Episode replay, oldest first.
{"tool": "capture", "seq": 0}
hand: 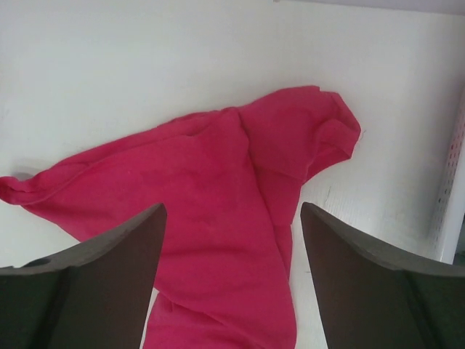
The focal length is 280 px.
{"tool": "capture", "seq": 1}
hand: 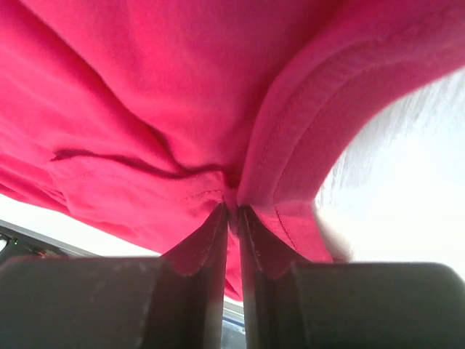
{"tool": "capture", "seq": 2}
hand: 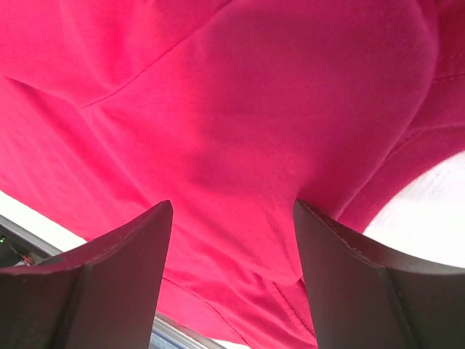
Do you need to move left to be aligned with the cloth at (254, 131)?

No.

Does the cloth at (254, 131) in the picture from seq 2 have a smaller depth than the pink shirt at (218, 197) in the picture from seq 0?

Yes.

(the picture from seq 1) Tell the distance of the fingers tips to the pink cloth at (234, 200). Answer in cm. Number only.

1.2

